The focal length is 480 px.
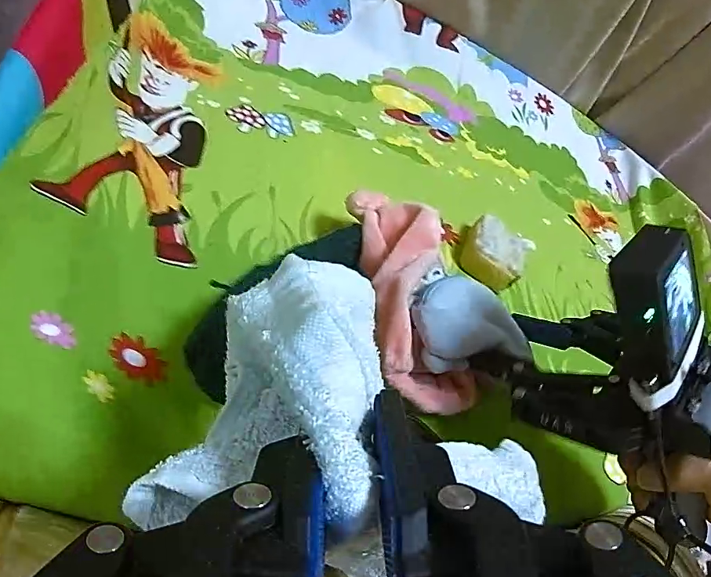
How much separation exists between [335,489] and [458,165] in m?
0.482

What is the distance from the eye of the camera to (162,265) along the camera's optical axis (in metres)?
0.283

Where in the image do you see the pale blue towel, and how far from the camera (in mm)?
(306, 352), 137 mm

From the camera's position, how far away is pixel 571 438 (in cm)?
23.8

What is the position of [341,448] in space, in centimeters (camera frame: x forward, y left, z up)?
(10.7, 0.3, -3.7)

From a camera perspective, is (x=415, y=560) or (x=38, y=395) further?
(x=38, y=395)

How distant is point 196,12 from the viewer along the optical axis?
0.452 m

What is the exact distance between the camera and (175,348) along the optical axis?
0.258m

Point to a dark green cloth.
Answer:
(215,352)

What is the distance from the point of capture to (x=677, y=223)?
2.090 ft

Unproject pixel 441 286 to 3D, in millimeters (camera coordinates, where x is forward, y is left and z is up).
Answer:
(323, -58, 1)

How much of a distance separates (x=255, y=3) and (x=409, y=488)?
0.598 meters

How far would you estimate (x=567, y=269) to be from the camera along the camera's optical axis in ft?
1.673

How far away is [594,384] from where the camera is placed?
251 millimetres

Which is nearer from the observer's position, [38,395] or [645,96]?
[38,395]

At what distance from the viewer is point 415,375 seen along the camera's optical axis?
0.296 meters

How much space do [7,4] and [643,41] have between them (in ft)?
2.871

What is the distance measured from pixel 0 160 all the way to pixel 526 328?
1.195 ft

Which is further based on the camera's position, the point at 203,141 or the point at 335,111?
the point at 335,111
